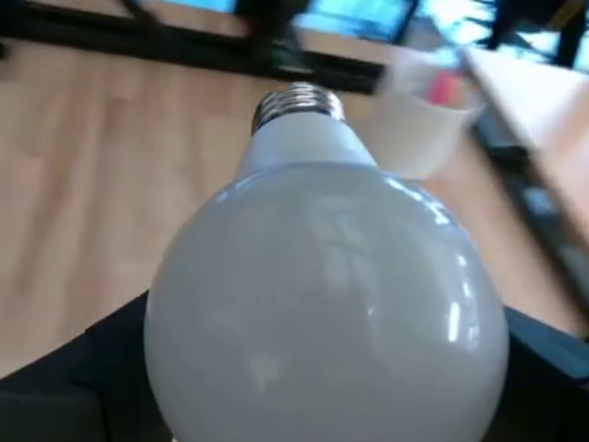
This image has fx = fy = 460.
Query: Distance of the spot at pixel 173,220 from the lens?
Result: Around 48.4 centimeters
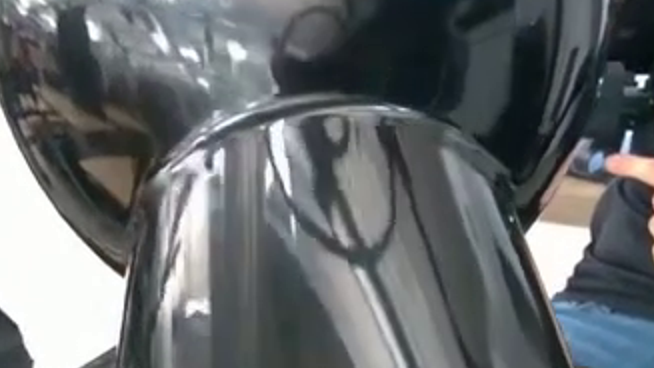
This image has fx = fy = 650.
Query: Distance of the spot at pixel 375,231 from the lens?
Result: Around 7.4 centimeters
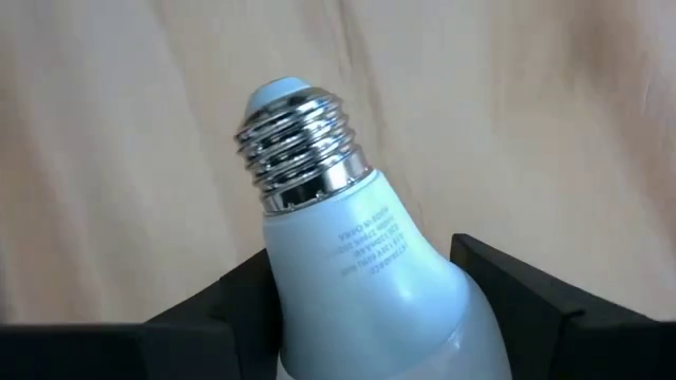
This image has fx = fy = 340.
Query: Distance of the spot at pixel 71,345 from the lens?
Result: Around 3.5 centimeters
